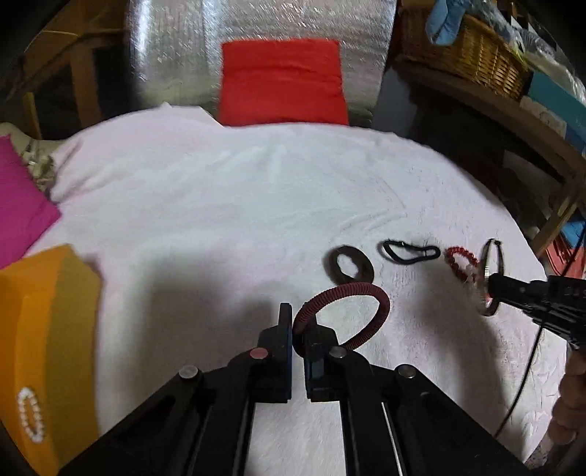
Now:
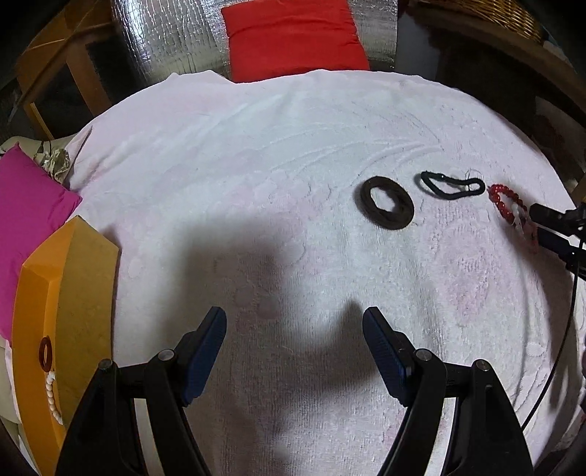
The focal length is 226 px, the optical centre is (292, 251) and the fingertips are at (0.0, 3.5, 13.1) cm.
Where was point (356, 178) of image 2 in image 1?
[326, 245]
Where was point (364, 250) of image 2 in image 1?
[328, 310]
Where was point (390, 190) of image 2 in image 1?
[355, 257]
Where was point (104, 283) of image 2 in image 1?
[86, 313]
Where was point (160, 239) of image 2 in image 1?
[141, 281]
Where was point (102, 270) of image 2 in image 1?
[84, 300]
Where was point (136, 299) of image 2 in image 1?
[116, 334]
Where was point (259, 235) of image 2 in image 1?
[235, 290]
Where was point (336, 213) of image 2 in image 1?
[306, 276]
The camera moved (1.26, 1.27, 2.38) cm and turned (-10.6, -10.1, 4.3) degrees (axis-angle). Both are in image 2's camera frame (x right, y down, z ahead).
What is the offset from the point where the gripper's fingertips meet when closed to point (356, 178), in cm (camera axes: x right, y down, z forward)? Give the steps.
Match in image 1: (326, 245)
Lens distortion: too large to triangulate
Depth ≈ 18.5 cm
Right of the camera ≈ 5.6 cm
Down from the camera ≈ -6.4 cm
Offset = (right, down, depth) - fingertips = (5.6, -6.4, 18.5) - (0.0, 3.5, 13.1) = (5.6, -9.9, 5.4) cm
Between the fingers? no
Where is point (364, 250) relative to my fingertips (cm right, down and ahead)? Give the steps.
Match in image 1: (328, 310)
Lens distortion: too large to triangulate
Depth ≈ 15.0 cm
Right of the camera = (x - centre x) × depth / focal length = (364 - 292) × 15.0 / 226 = 4.8 cm
Down from the camera = (y - centre y) × depth / focal length = (250 - 251) × 15.0 / 226 = -0.1 cm
Offset = (right, down, depth) - fingertips = (4.8, -0.1, 15.0) - (0.0, 3.5, 13.1) = (4.8, -3.6, 1.9) cm
Between the fingers? no
